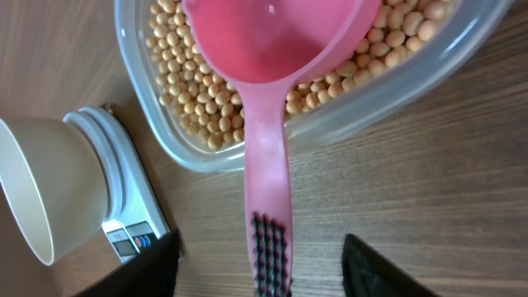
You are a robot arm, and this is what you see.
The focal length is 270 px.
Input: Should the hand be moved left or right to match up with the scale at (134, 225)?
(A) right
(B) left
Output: B
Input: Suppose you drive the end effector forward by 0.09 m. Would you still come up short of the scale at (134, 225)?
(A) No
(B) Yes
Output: B
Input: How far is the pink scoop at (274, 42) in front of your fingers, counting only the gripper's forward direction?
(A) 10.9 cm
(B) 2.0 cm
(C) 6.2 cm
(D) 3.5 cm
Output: C
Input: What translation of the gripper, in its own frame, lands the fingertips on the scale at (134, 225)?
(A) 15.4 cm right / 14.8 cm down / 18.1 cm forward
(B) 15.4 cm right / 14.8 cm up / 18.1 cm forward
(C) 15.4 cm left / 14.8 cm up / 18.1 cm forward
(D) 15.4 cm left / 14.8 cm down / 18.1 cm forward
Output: D
